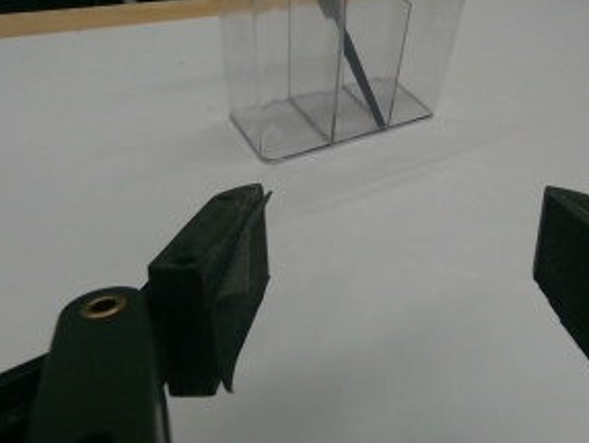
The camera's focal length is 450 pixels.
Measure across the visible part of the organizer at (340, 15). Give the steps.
Actual size: about 13.0 cm
Edge pixels: (225, 54), (447, 54)
Size in pixels = 447 - 225 = 222 px
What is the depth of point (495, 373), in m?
0.17
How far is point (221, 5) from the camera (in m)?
0.23
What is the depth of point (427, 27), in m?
0.25
